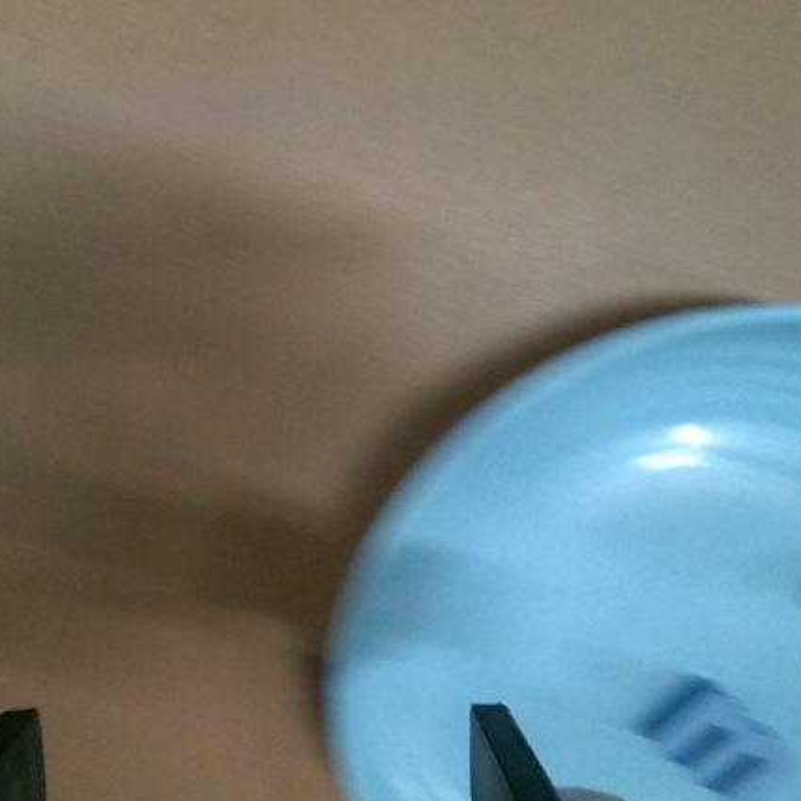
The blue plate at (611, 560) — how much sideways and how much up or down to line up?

right 0.093 meters; up 0.027 meters

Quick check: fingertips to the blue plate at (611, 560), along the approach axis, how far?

~0.031 meters

